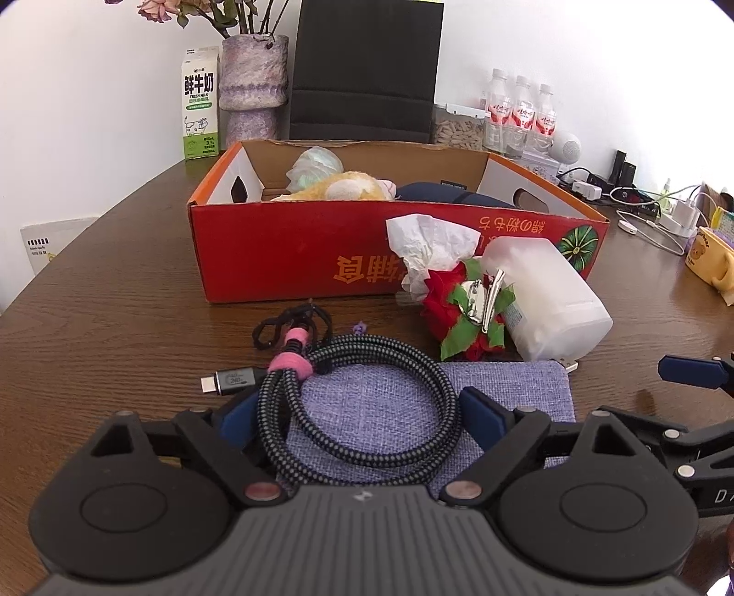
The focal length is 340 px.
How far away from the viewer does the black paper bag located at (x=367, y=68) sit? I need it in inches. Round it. Approx. 19 inches.
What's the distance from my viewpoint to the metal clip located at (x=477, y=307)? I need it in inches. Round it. Approx. 7 inches.
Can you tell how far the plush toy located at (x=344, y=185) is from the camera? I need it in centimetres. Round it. Approx. 21 centimetres.
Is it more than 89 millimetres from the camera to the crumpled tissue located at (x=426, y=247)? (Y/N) Y.
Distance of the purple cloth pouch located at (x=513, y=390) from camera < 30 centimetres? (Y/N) Y.
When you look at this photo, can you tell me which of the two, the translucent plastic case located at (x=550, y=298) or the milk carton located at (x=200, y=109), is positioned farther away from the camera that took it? The milk carton.
